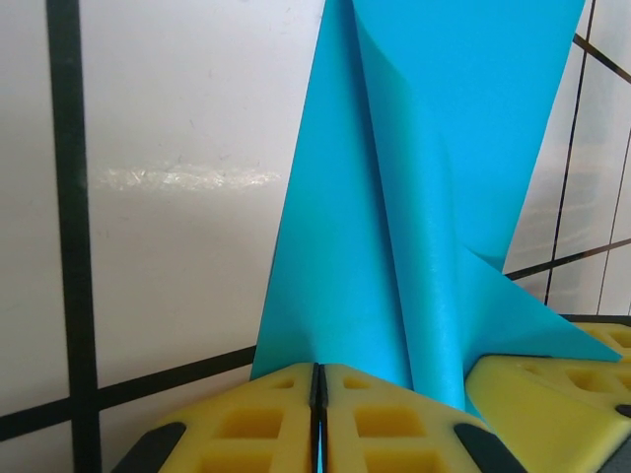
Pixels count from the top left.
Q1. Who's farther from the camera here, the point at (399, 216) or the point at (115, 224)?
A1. The point at (399, 216)

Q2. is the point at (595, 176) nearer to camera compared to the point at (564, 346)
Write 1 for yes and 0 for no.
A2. 0

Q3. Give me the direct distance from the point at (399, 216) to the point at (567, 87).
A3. 0.130m

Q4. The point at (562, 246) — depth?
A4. 0.195m

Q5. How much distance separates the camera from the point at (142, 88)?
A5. 0.061m

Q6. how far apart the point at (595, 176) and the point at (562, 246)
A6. 0.050m

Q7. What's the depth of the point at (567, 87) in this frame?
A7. 0.167m

